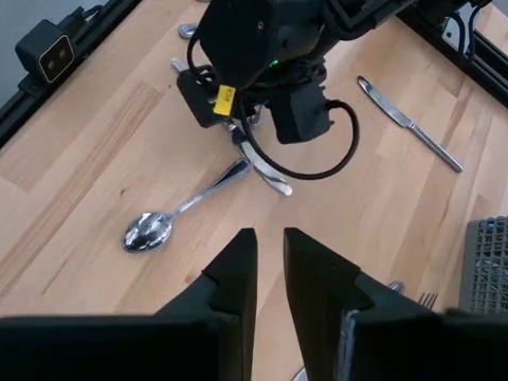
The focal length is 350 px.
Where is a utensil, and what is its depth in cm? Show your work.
Position in the image: (389, 109)
Edge pixels: (358, 81), (460, 171)
Size in the image = √((460 − 358)² + (171 − 81)²) = 136 px
Actual size ≈ 21.7 cm
Depth = focal length × actual size ÷ size in the image = 350 × 21.7 ÷ 136 = 55.8 cm
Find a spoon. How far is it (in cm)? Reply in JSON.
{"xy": [149, 229], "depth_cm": 36.3}
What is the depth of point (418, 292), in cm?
46.7
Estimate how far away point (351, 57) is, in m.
0.523
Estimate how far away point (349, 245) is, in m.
0.451
